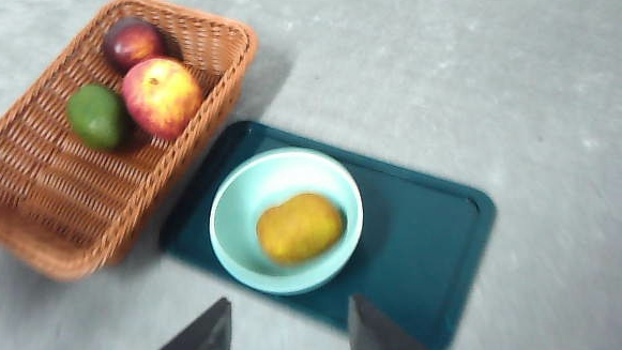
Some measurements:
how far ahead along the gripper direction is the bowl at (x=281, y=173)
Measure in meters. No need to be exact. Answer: Something like 0.29 meters.
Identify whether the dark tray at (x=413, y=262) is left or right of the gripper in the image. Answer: My answer: right.
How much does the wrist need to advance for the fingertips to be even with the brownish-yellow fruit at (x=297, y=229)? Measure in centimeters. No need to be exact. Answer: Still 24 centimeters.
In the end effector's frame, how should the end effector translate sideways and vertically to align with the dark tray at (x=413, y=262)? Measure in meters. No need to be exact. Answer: To center the dark tray at (x=413, y=262) on the tool axis, the gripper moves 0.10 meters right and 0.12 meters down.
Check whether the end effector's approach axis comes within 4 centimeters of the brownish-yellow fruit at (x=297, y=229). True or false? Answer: false
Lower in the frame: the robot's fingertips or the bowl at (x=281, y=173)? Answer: The robot's fingertips are lower in the frame.
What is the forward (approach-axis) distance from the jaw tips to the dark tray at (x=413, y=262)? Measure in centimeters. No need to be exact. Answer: 25 centimeters forward.
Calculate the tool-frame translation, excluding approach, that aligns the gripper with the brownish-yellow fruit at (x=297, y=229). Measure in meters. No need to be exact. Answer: Move the gripper 0.01 meters right and 0.09 meters down.
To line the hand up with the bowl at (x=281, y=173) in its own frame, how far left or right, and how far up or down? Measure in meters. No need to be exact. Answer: To center the bowl at (x=281, y=173) on the tool axis, the gripper moves 0.01 meters left and 0.06 meters down.
